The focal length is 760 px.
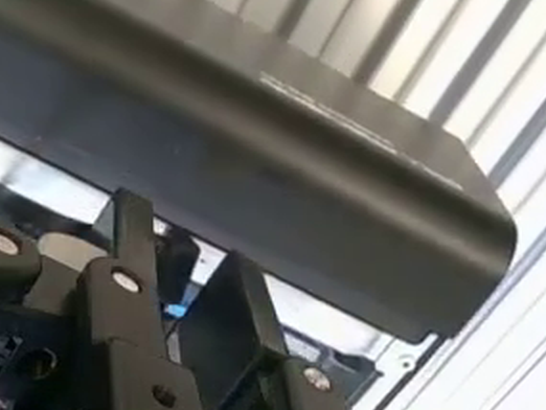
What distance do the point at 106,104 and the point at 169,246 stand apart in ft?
0.126

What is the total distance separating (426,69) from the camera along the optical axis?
35.9 centimetres

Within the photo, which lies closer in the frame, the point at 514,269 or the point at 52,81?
the point at 52,81

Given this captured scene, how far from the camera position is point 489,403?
43.3cm

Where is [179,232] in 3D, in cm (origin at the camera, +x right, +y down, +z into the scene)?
(-2.4, 0.7, 19.0)

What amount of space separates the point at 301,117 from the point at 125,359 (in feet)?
0.349

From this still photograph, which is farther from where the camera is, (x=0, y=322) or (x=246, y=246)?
(x=246, y=246)

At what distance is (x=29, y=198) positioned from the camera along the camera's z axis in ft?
0.615

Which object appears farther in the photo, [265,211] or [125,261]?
[265,211]

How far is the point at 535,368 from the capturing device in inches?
16.70

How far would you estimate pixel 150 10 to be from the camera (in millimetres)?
188

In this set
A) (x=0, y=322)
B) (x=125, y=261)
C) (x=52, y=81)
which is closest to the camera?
(x=0, y=322)

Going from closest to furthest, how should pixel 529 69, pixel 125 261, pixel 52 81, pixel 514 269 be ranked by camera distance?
pixel 125 261 < pixel 52 81 < pixel 529 69 < pixel 514 269

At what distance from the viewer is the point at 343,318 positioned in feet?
0.660

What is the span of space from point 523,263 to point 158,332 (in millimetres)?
322

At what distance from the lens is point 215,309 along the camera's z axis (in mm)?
144

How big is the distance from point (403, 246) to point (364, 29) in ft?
0.590

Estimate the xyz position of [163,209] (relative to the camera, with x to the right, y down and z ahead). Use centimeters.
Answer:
(-2.7, 0.1, 18.7)

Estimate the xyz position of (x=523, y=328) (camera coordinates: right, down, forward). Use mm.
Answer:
(129, 65, 413)

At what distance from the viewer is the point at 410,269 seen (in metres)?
0.196

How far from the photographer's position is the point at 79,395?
0.300 feet

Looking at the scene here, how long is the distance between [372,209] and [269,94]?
38 mm

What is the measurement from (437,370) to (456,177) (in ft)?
0.802
